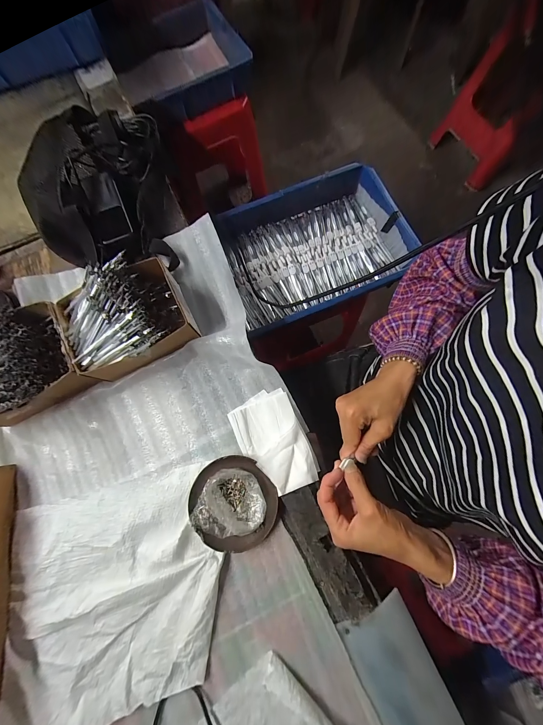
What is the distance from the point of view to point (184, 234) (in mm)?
451

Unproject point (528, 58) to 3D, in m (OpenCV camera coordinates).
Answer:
(0.939, -1.107, 0.958)

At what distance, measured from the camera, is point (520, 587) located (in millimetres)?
259

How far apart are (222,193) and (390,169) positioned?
0.855m

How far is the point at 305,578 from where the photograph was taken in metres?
0.346

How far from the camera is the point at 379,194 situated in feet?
2.002

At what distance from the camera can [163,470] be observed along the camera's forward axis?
37.7 cm

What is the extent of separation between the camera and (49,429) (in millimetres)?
384

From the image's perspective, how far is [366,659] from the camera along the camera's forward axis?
0.323m

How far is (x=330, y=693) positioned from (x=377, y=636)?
3.32 inches

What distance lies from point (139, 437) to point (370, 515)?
32.6 centimetres

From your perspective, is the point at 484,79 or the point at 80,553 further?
the point at 484,79

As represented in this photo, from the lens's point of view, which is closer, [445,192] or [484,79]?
[484,79]

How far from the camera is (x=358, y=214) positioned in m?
0.620

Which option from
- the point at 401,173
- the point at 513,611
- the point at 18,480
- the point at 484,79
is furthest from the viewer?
the point at 401,173

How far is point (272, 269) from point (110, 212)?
30.6cm

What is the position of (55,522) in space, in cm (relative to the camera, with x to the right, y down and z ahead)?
(-29.5, 21.8, 35.9)

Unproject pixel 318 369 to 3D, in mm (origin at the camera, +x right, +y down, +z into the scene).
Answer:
(118, 17, 658)

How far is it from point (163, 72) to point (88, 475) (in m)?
1.003

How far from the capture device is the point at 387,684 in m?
0.315

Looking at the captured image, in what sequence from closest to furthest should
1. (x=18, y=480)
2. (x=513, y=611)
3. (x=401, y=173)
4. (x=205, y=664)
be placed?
(x=513, y=611)
(x=205, y=664)
(x=18, y=480)
(x=401, y=173)

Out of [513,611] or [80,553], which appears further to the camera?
[80,553]

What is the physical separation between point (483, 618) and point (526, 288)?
12.31 inches
